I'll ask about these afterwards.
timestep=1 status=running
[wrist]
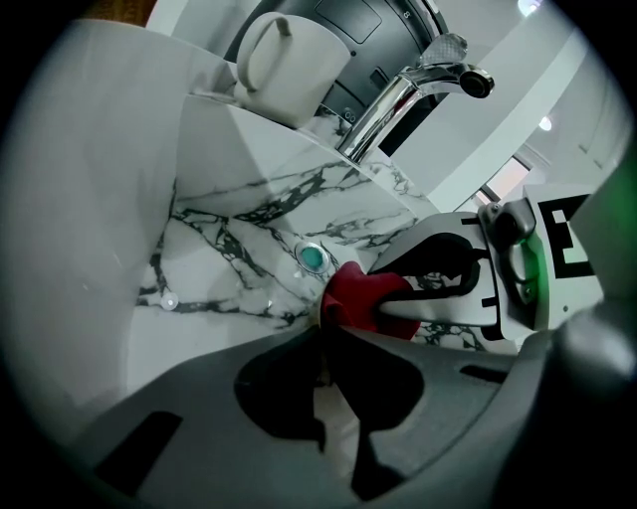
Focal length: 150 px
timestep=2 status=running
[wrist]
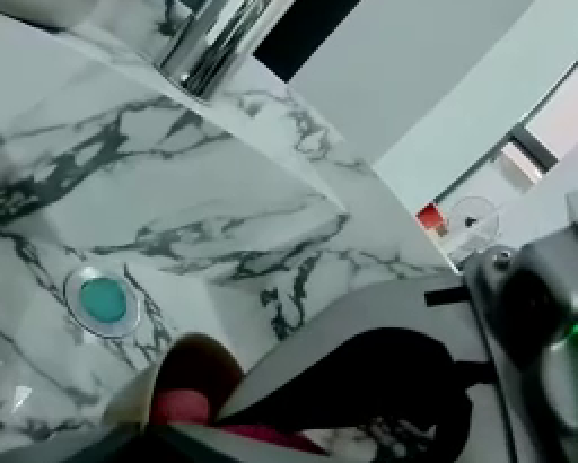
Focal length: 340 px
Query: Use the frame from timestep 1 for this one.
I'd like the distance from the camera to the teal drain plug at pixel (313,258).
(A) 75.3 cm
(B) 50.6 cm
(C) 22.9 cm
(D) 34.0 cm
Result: C
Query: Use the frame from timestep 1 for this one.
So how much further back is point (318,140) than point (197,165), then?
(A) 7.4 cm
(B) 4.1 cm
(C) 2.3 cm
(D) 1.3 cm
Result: B
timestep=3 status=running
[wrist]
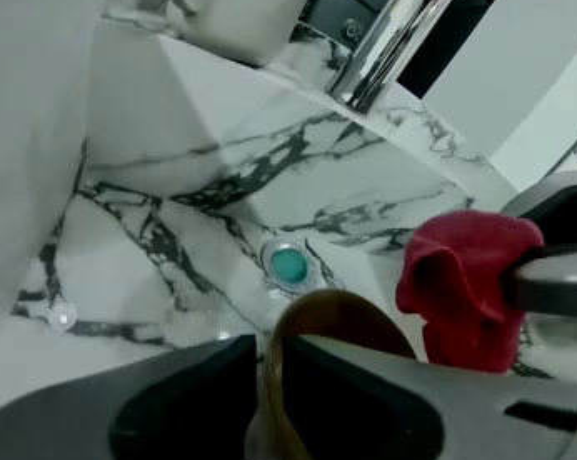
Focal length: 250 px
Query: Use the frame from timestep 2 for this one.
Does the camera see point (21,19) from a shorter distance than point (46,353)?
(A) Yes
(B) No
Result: A
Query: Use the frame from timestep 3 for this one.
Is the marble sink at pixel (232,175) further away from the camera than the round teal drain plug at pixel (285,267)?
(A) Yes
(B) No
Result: B
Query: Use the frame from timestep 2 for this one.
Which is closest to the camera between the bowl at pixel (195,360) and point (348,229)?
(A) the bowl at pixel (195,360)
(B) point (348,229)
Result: A
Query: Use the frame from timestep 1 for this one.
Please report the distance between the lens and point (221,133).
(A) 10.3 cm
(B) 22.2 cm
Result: A
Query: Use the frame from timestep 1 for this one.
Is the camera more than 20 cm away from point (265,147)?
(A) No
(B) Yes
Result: A
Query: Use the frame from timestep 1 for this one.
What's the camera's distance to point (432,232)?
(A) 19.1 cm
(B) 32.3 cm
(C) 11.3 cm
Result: C
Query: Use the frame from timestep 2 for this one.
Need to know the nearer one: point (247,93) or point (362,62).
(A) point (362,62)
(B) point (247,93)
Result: B
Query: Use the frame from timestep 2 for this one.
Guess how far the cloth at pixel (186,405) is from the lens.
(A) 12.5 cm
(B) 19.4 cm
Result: A
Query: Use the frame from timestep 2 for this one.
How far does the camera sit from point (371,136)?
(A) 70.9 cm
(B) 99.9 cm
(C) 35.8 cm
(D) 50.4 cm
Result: D
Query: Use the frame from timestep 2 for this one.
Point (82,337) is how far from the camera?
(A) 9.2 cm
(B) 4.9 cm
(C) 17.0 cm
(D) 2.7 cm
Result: C
